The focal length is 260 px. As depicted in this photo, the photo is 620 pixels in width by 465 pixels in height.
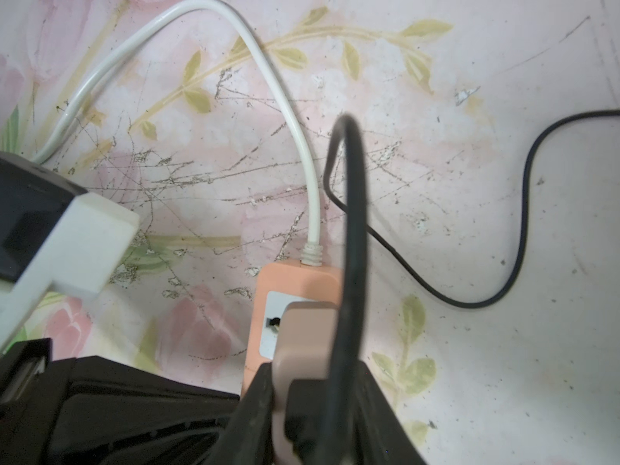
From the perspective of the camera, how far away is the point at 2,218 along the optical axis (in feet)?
0.24

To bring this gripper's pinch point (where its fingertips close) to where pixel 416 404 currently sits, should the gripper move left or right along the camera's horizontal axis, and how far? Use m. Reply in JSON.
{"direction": "right", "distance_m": 0.060}

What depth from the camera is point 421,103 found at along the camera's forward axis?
0.515ft

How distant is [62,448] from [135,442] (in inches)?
0.96

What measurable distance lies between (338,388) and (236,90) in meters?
0.19

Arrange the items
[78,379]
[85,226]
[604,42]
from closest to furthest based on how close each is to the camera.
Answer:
[85,226]
[78,379]
[604,42]

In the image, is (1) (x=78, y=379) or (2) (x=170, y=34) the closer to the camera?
(1) (x=78, y=379)

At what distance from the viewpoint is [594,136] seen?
0.13 m

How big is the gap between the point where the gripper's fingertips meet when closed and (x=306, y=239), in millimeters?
88

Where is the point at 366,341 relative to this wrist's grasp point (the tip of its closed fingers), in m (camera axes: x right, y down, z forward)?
(0.034, 0.013, 0.062)

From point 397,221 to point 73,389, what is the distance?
172mm

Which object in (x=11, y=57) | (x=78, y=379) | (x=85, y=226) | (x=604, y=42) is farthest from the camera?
(x=11, y=57)

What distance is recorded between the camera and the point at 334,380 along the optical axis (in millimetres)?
78

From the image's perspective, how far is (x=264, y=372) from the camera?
3.43 inches

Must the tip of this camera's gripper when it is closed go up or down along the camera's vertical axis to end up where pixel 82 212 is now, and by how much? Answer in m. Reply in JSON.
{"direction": "up", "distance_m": 0.055}

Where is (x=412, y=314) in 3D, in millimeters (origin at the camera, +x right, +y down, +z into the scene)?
(60, 44, 153)

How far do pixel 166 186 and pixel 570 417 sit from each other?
0.28 m

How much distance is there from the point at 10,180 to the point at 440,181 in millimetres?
181

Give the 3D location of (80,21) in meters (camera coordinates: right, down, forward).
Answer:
(-0.217, -0.185, 0.242)

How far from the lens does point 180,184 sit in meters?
0.20

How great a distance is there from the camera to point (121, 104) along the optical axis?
0.729 ft

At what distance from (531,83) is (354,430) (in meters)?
0.18

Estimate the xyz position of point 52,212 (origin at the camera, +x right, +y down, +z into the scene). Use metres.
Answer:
(-0.079, -0.006, 0.080)

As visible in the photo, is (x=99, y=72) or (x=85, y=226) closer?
(x=85, y=226)

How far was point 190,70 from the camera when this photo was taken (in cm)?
20.4

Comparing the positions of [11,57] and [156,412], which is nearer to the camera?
[156,412]

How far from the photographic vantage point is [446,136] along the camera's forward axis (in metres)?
0.15
